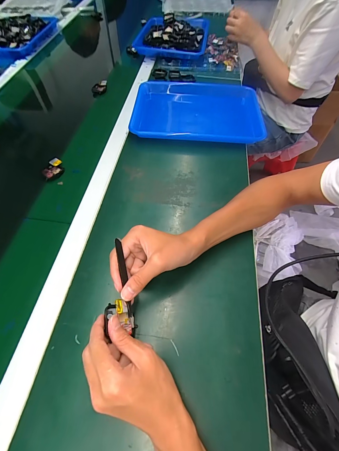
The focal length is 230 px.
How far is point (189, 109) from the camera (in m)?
0.59
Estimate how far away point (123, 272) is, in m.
0.31
